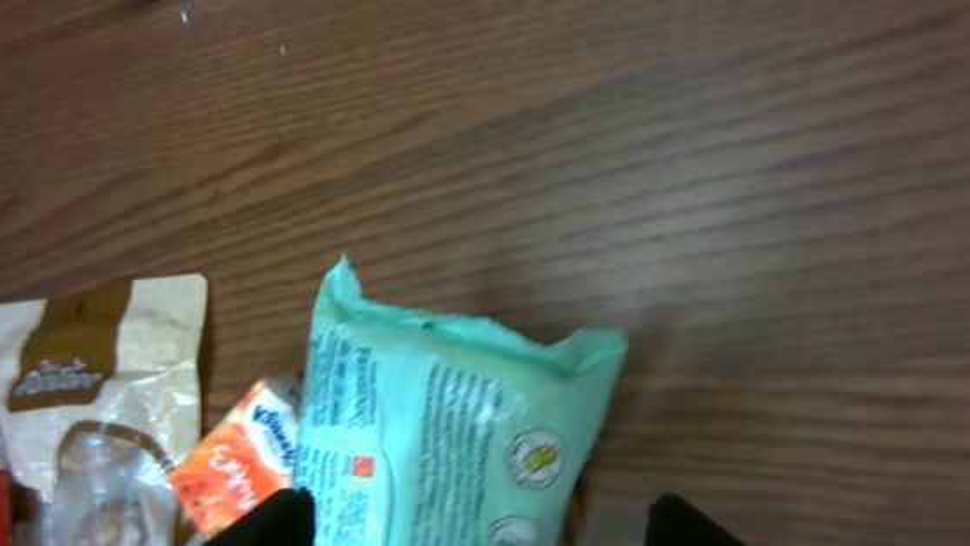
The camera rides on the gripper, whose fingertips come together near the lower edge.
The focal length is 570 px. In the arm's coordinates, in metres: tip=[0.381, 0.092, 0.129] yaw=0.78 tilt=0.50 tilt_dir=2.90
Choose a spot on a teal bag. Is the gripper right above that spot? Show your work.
Teal bag: pixel (456, 410)
Going straight down, the gripper lands at: (515, 478)
Error right in the picture ≈ -0.014 m
Error up in the picture ≈ 0.014 m
Picture right, in the arm's axes = (cos(yaw), sin(yaw)) = (cos(0.78), sin(0.78)) = (0.711, 0.703)
Picture up, in the arm's axes = (-sin(yaw), cos(yaw)) = (-0.703, 0.711)
Move = error right × picture right + error up × picture up = -0.014 × (0.711, 0.703) + 0.014 × (-0.703, 0.711) = (-0.020, 0.000) m
Target = tip + move = (0.381, 0.092) + (-0.020, 0.000) = (0.361, 0.092) m
Length of the move = √((-0.020)² + 0.000²) = 0.02000 m
Lined up (within 0.02 m)? 0.02000 ≥ 0.02, so no
